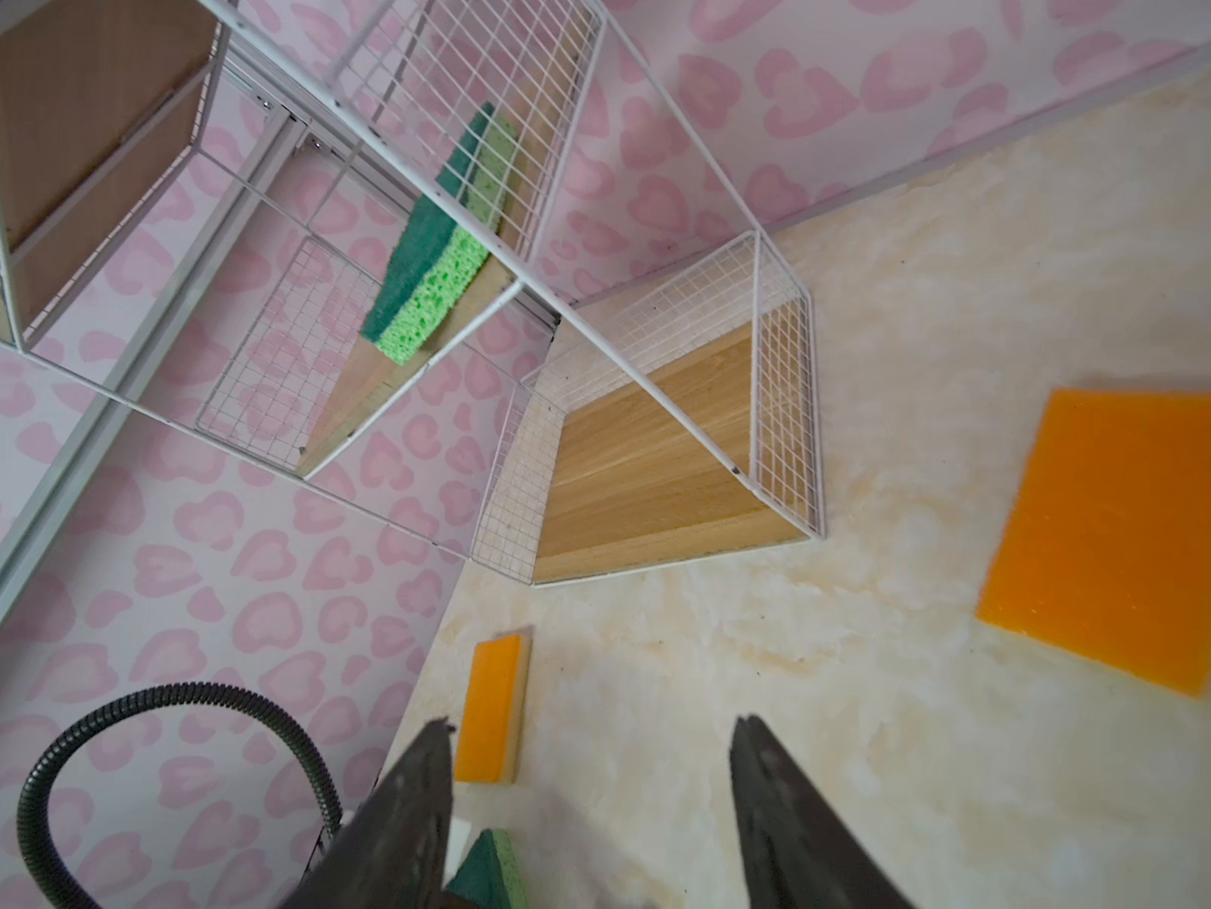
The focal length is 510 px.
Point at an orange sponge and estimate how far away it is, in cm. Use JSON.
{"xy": [1115, 566], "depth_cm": 20.6}
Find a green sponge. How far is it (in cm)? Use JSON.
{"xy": [438, 257], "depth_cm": 19.2}
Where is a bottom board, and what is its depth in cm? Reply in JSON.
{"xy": [645, 503], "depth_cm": 43.6}
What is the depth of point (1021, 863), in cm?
20.5
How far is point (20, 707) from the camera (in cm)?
48.9
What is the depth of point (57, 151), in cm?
23.4
